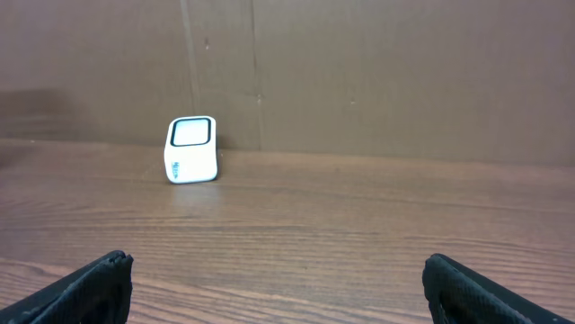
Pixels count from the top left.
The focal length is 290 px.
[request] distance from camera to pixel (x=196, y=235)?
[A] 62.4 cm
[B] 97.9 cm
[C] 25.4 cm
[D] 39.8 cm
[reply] D
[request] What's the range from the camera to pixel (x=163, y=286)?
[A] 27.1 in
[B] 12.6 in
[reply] B
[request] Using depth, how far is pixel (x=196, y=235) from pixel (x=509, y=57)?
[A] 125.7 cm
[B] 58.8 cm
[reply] B
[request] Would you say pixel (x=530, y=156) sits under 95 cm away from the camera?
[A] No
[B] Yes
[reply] B
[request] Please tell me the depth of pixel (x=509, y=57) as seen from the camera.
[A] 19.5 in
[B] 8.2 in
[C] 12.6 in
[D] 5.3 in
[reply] A
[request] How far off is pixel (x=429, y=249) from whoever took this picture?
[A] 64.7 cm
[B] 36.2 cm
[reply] B
